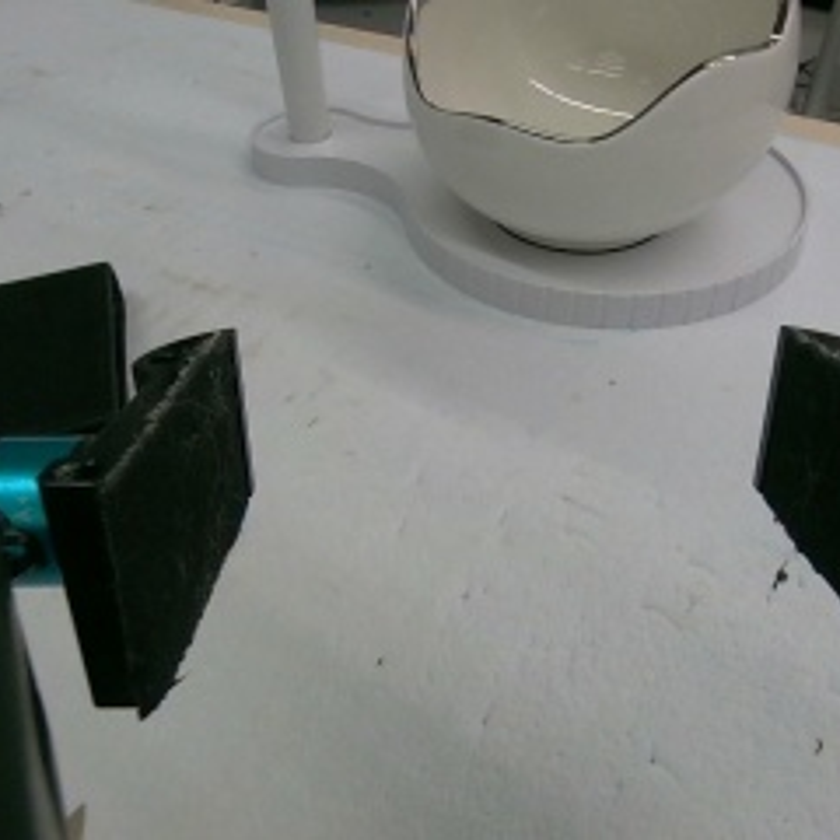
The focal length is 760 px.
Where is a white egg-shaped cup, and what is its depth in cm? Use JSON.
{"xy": [596, 110], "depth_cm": 31.7}
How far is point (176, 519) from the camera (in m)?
0.088
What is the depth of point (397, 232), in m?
0.325
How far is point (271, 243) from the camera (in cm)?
32.4
